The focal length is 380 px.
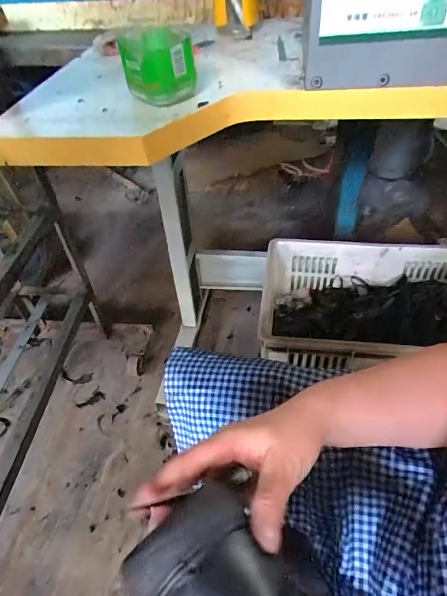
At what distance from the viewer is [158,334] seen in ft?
3.67

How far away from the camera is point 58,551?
2.548ft

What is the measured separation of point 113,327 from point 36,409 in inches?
14.20

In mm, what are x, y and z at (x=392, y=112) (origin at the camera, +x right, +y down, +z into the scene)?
(216, -238, 482)

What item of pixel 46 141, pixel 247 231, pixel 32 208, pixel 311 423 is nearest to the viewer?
pixel 311 423

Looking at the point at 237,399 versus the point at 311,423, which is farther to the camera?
the point at 237,399

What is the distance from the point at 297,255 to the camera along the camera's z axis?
1003 mm

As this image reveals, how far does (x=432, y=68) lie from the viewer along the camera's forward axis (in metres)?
0.46

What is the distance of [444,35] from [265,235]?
46.12 inches

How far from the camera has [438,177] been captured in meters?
1.35

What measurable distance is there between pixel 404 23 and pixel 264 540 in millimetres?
521

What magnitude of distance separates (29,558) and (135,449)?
28.4 cm

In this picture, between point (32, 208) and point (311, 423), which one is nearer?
point (311, 423)

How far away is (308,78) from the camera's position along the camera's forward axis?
526mm

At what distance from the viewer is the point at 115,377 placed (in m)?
1.08

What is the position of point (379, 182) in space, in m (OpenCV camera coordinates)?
(0.589, -0.434, 1.420)

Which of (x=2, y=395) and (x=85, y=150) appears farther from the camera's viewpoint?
(x=2, y=395)

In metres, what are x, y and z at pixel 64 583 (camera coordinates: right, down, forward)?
(-0.314, 0.563, 0.743)

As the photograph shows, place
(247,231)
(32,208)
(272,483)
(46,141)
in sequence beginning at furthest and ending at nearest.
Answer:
(247,231) → (32,208) → (46,141) → (272,483)

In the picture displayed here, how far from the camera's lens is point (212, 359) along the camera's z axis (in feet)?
1.61

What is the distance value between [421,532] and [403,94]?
48.6 centimetres

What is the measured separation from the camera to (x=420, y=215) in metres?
1.49

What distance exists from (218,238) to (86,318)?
0.69 metres
